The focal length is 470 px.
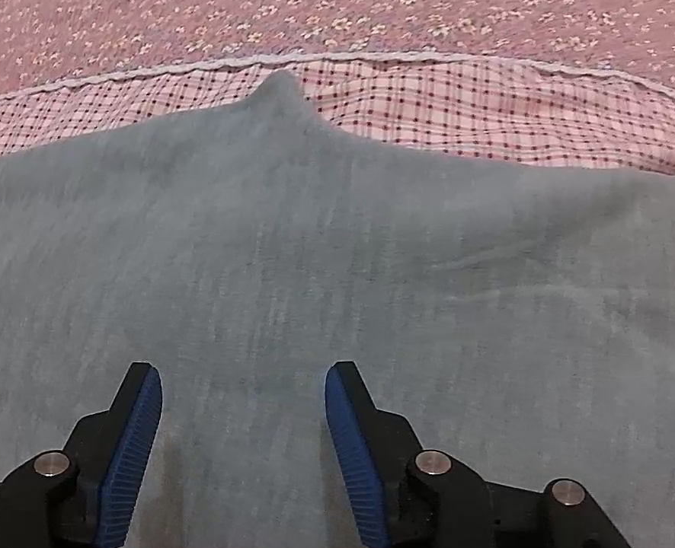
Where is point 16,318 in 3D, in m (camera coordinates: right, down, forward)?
(-0.119, 0.019, 0.143)

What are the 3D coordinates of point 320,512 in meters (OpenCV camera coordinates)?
(-0.002, 0.066, 0.117)

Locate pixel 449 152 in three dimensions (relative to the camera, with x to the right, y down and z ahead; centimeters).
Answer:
(4.4, -4.5, 17.0)

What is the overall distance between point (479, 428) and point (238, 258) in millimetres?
92

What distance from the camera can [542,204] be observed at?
0.139 m

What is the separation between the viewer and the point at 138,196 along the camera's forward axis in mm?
163

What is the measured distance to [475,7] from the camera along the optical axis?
0.214 metres

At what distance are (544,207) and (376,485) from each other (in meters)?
0.102

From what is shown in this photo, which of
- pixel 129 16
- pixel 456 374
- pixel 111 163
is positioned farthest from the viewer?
pixel 129 16

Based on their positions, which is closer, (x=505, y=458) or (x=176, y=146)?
(x=505, y=458)

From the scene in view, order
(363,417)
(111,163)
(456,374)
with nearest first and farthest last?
(363,417) → (456,374) → (111,163)

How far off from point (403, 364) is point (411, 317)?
1.4cm

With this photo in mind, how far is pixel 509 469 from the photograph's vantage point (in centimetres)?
11.7

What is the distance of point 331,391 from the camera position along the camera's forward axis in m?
0.115

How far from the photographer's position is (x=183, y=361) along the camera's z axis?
0.451ft

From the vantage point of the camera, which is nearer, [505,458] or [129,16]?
[505,458]

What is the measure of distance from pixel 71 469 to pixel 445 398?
0.319ft

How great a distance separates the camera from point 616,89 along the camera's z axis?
17.4 cm

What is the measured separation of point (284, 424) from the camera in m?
0.128

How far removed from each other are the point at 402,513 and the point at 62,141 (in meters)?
0.195

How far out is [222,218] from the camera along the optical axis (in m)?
0.156

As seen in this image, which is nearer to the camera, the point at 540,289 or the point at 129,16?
the point at 540,289

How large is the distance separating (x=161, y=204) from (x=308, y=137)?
0.060 m
